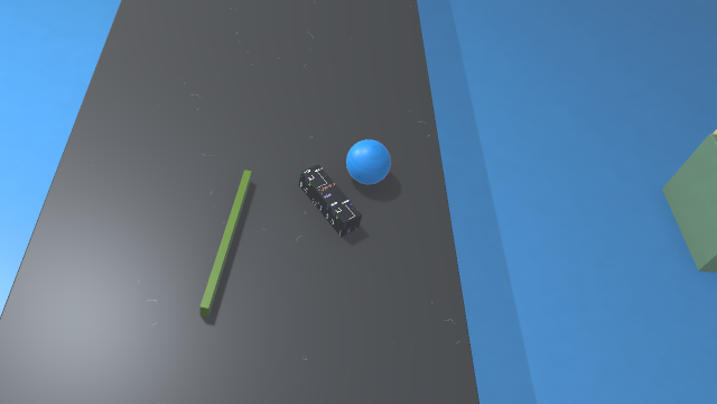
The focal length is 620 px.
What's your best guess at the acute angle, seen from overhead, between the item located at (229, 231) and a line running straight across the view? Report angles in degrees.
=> About 83°
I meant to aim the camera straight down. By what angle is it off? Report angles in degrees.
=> About 41°
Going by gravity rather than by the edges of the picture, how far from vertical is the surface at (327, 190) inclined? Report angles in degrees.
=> About 89°
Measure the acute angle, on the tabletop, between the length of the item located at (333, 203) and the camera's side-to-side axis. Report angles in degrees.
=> About 53°
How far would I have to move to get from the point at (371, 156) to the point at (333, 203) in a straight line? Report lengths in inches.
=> About 3.6 inches
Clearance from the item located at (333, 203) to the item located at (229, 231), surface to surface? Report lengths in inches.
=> About 2.7 inches
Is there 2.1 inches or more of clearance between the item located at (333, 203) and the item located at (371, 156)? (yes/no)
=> No
